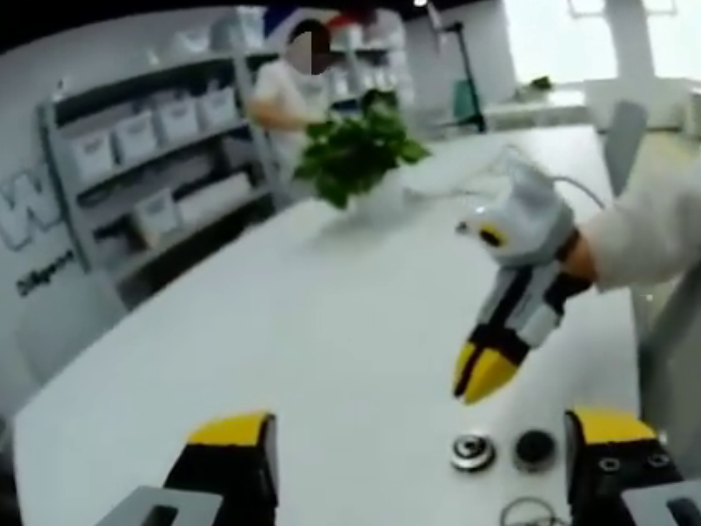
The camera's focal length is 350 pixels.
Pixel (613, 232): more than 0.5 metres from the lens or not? no
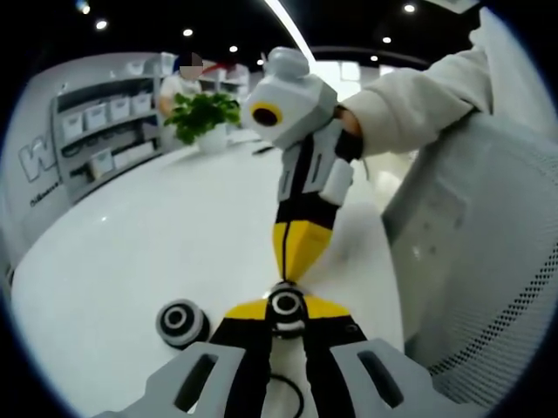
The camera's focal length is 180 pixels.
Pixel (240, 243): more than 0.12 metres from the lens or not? yes
